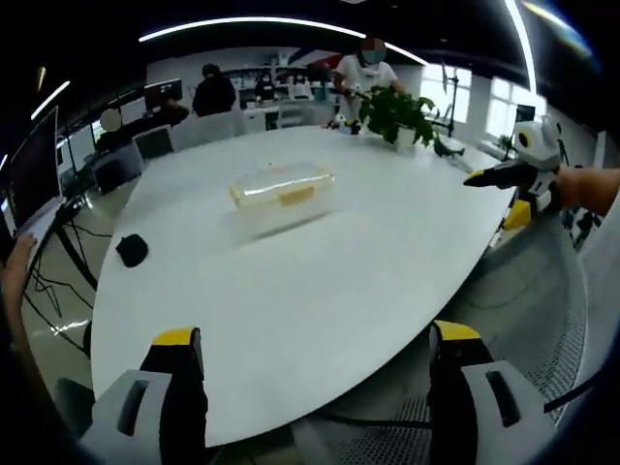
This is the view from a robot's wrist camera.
Q: please estimate depth for the white table at (x=291, y=291)
A: 26.3cm
Q: What's the distance between the potted plant at (x=399, y=113) and the spot at pixel (x=411, y=189)?
A: 42.1cm
